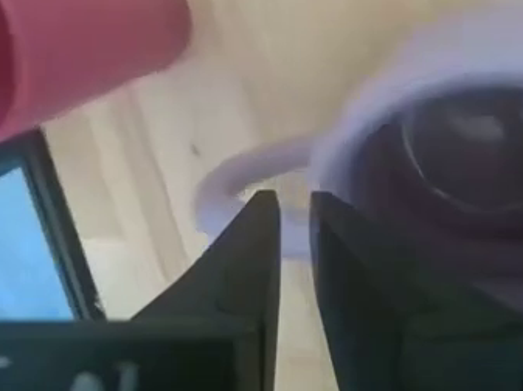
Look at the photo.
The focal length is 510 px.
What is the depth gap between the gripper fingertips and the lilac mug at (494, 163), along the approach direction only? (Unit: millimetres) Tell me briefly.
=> 86 millimetres or so.
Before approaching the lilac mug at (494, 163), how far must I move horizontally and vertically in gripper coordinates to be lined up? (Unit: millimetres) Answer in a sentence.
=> Move 88 millimetres right and 23 millimetres down.
